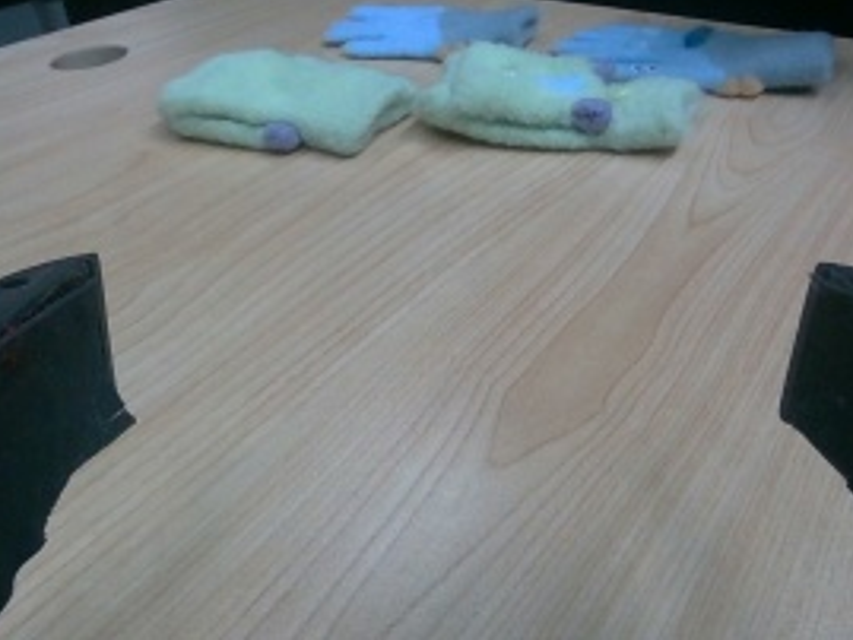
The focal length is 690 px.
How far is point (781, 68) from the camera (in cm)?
32.5
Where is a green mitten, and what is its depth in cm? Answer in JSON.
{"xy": [264, 99], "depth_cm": 31.2}
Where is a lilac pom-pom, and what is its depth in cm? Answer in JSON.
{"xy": [591, 112], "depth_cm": 28.5}
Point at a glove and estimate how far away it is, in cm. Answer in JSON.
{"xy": [382, 30], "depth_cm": 42.7}
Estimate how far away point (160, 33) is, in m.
0.49
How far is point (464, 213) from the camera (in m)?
0.26
